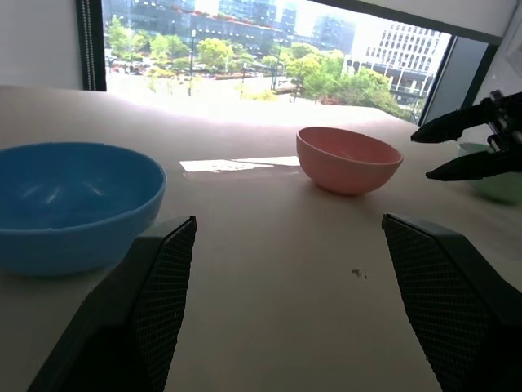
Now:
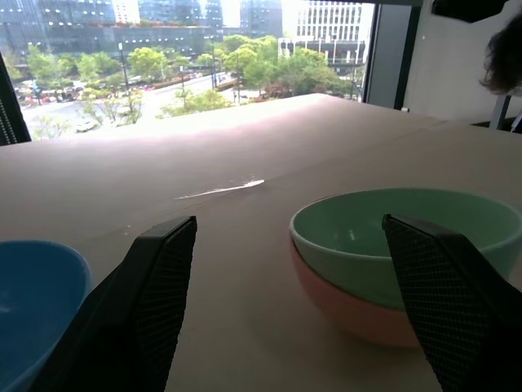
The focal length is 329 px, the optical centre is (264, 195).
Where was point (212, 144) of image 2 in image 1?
[260, 128]
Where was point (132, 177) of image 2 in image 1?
[180, 138]
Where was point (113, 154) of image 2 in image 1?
[167, 118]
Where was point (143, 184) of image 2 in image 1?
[189, 146]
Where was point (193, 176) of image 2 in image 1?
[237, 149]
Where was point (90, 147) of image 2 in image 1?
[148, 108]
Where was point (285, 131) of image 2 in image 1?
hidden
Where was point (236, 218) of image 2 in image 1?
[269, 190]
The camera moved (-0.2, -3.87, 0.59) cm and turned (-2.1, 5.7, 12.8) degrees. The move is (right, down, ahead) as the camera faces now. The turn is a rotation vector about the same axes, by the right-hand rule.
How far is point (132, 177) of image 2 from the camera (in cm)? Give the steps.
Same point in image 1: (180, 138)
Lens distortion: small
With the camera's turn undone = (180, 138) rotated by (2.1, -5.7, -12.8) degrees = (131, 148)
Parallax in y = 148 − 177 = -29 px
Pixels from centre = 148 − 195 = -47 px
Depth = (focal length × move down − pixels from centre × move ahead) ÷ parallax = (329 × (-3.87) − (-47) × 0.59) ÷ (-29) = (-1273.23 − (-27.73)) ÷ (-29) = -1245.5 ÷ (-29) = 42.9 cm
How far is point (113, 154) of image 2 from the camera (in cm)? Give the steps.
Same point in image 1: (167, 118)
Lens distortion: small
With the camera's turn undone = (167, 118) rotated by (2.1, -5.7, -12.8) degrees = (113, 130)
Parallax in y = 130 − 154 = -24 px
Pixels from centre = 130 − 195 = -65 px
Depth = (focal length × move down − pixels from centre × move ahead) ÷ parallax = (329 × (-3.87) − (-65) × 0.59) ÷ (-24) = (-1273.23 − (-38.35)) ÷ (-24) = -1234.88 ÷ (-24) = 51.5 cm
